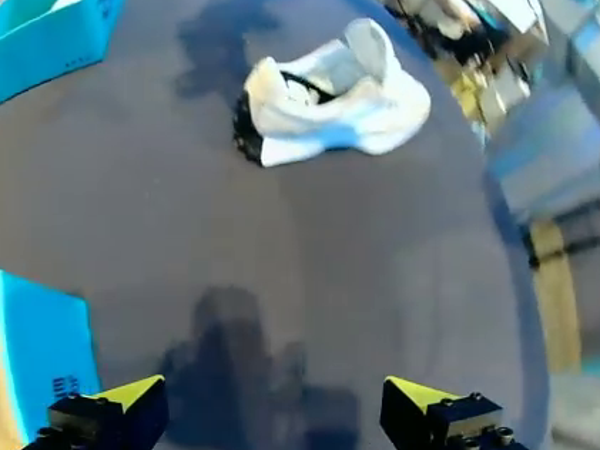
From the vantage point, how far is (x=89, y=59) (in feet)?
1.199

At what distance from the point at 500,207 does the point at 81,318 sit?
24.17 inches

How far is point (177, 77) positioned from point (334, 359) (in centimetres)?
43.9

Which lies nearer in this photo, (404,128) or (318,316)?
(318,316)

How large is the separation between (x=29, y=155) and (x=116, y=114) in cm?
15.0

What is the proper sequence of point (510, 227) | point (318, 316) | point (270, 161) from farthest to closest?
point (510, 227) → point (270, 161) → point (318, 316)

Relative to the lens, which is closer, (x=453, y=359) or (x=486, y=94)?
(x=453, y=359)

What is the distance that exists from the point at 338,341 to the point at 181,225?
0.210 metres

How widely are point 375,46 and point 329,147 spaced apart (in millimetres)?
146

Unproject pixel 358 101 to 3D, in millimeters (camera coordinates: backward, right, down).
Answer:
(-307, 65, -136)

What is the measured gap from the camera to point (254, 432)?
0.247 meters

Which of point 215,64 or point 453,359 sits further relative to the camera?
point 215,64

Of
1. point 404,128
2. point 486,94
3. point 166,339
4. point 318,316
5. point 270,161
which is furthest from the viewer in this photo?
point 486,94

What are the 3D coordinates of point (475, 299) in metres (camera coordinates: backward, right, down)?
(-0.358, 0.245, 0.094)

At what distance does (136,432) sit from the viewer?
6.1cm

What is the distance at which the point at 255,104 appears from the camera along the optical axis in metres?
0.290

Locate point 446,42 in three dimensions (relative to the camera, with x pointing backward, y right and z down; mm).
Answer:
(-1796, 1128, -1435)

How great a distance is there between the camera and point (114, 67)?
0.382 metres

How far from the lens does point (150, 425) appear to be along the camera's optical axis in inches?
2.79

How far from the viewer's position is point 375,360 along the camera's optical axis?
0.984 ft

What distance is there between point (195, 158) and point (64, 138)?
210 mm

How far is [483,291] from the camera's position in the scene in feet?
1.201

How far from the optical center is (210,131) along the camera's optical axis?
0.363 m
